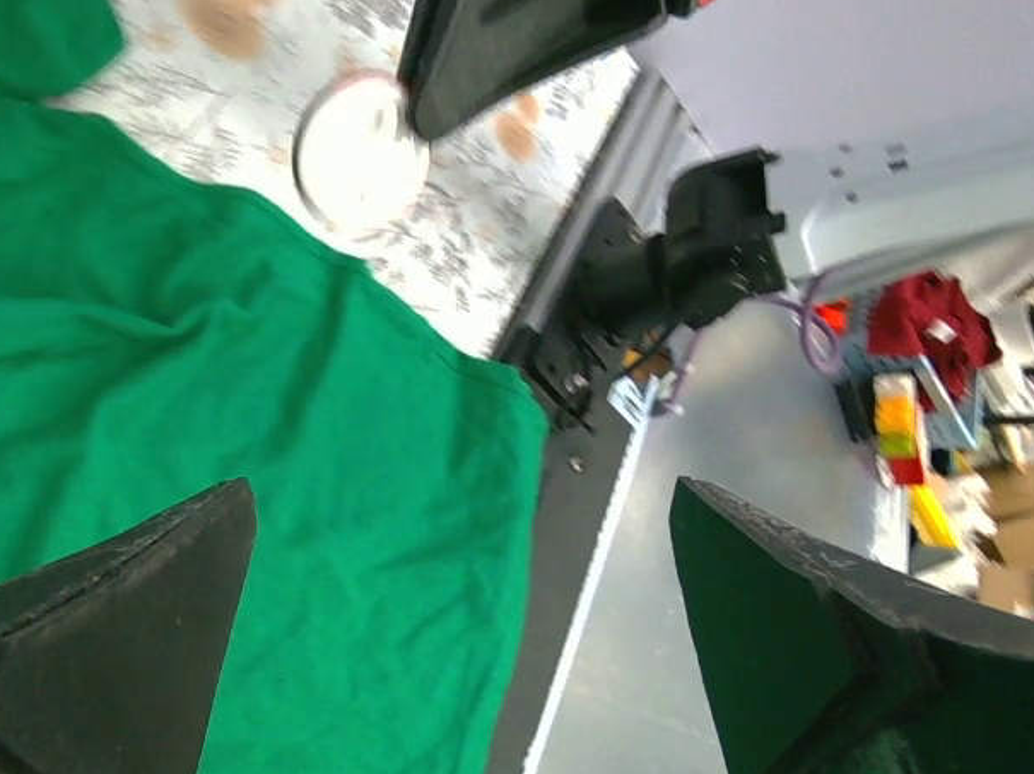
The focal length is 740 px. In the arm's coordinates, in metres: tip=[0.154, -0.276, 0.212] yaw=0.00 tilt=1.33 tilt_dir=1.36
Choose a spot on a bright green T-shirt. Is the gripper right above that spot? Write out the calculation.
Bright green T-shirt: pixel (110, 345)
Where the gripper would land: (138, 591)
Error right in the image ≈ -0.030 m
Error up in the image ≈ 0.093 m
Image right, in the arm's axes = (cos(yaw), sin(yaw)) = (cos(0.00), sin(0.00)) = (1.000, 0.000)
Image up, in the arm's axes = (-sin(yaw), cos(yaw)) = (0.000, 1.000)
Move = error right × image right + error up × image up = -0.030 × (1.000, 0.000) + 0.093 × (0.000, 1.000) = (-0.030, 0.093) m
Target = tip + move = (0.154, -0.276) + (-0.030, 0.093) = (0.124, -0.183) m
Distance to move = √((-0.030)² + 0.093²) = 0.098 m
Lined up (within 0.02 m)? 0.098 ≥ 0.02, so no
